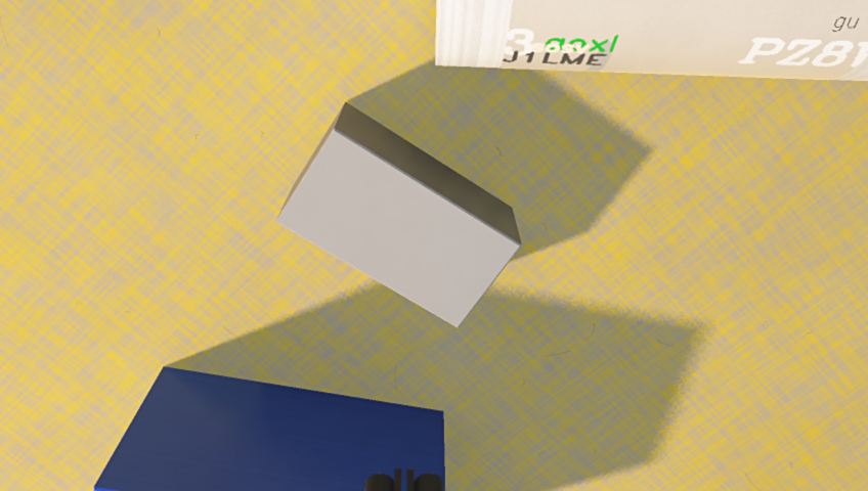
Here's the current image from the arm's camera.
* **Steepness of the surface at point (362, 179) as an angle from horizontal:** 0 degrees
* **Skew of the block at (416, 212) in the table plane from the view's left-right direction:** 33 degrees
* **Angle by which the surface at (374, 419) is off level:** 90 degrees
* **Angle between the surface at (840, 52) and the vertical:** 48 degrees
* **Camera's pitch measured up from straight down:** 23 degrees
